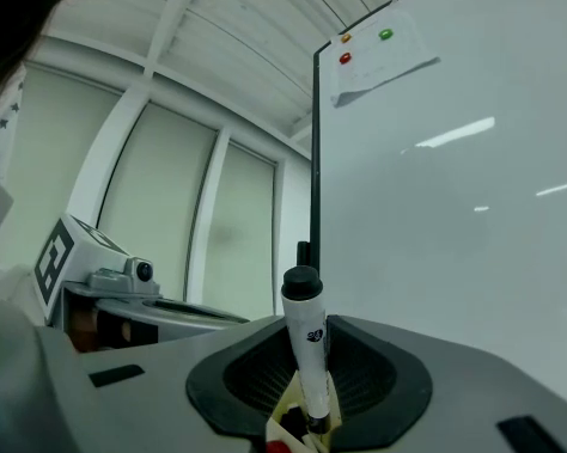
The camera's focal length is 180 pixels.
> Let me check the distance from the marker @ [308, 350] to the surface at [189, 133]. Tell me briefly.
It's about 144 centimetres.
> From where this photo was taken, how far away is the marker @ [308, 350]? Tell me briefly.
The depth is 9 centimetres.
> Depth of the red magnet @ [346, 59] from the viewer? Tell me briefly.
Depth: 19 centimetres.
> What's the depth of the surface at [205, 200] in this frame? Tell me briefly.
Roughly 110 centimetres from the viewpoint.
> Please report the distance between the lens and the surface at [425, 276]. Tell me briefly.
It's about 10 centimetres away.
